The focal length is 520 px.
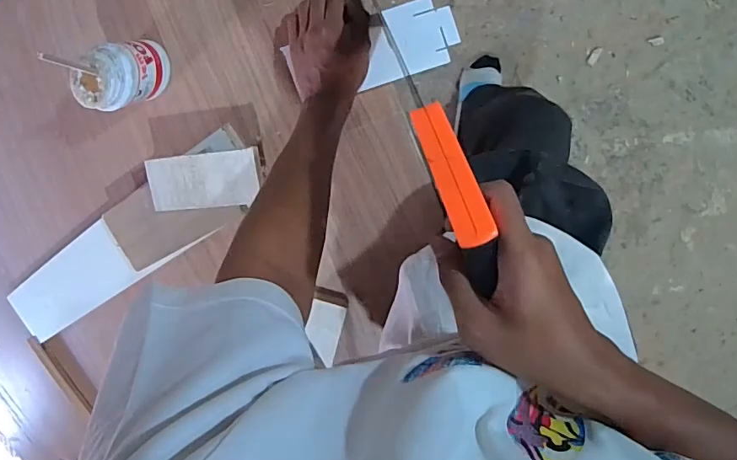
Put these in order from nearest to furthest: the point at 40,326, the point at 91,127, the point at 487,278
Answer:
the point at 487,278 → the point at 91,127 → the point at 40,326

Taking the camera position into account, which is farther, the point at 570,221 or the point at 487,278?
the point at 570,221

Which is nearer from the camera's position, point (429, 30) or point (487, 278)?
point (487, 278)

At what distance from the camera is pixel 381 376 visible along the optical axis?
31.2 centimetres

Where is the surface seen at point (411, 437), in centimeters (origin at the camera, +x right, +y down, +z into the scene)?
(2.0, 10.2, 23.9)

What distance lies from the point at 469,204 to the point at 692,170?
1389 mm

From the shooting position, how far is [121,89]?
52.6 cm

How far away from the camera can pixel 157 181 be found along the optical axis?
2.044ft

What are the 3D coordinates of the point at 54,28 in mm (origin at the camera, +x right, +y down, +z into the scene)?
(-471, -276, 623)

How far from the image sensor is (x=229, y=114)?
2.089ft

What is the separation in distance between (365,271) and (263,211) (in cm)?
30.0

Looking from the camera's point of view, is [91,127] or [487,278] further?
[91,127]

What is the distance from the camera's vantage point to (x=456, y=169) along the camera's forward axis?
0.979 ft

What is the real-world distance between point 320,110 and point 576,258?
0.303m

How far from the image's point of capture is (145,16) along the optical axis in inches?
23.58

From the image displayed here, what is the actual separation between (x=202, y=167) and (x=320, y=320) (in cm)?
26.4

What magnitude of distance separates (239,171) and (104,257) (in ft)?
0.967

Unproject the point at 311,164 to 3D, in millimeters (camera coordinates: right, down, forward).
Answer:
(-51, -59, 464)

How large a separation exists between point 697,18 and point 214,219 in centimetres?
136.1

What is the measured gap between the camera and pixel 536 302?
0.274 meters

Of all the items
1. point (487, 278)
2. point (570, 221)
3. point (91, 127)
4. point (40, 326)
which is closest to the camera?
point (487, 278)

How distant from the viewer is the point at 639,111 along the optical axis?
4.193 ft

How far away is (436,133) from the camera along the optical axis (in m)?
0.320
